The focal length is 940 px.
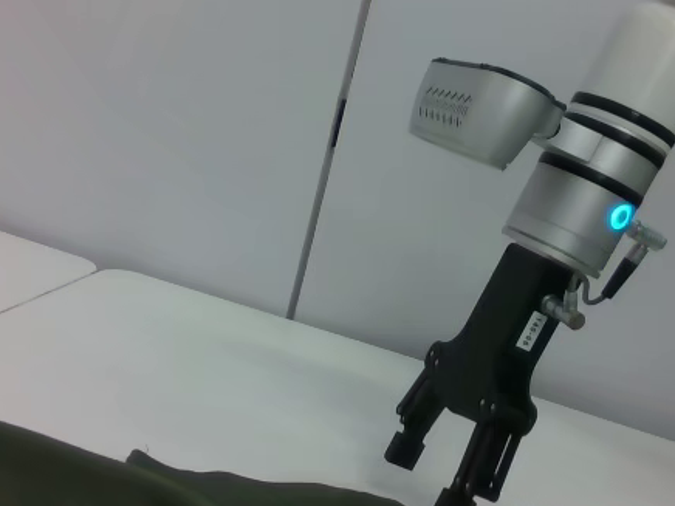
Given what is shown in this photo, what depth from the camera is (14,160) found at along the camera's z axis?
0.873 metres

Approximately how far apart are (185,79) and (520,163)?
297 mm

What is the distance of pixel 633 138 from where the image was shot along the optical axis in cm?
47.6

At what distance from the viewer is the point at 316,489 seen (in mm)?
539

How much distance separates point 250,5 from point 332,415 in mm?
359

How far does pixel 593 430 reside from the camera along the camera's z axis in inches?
30.17

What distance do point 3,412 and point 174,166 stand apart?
34.3cm

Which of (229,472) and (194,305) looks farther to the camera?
(194,305)

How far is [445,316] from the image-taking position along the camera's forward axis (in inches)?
32.51

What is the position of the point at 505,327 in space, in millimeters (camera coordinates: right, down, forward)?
(87, 39, 493)

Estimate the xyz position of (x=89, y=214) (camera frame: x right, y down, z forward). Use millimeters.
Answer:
(-231, -36, 870)

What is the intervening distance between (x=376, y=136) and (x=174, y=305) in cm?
22.5

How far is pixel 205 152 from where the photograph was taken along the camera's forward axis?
0.836 metres

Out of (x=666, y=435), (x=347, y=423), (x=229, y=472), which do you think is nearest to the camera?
(x=229, y=472)

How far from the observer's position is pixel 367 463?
60.6 centimetres

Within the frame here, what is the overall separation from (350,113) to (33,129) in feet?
0.973

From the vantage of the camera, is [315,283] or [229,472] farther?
[315,283]

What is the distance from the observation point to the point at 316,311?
2.778ft

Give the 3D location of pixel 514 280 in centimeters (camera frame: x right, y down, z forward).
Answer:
(9.2, 1.5, 49.4)

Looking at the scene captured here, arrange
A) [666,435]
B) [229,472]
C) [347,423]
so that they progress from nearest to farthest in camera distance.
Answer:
[229,472] → [347,423] → [666,435]

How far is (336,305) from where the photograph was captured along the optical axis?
0.842 meters

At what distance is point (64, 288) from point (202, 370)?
17.1cm

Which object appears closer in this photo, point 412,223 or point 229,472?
point 229,472
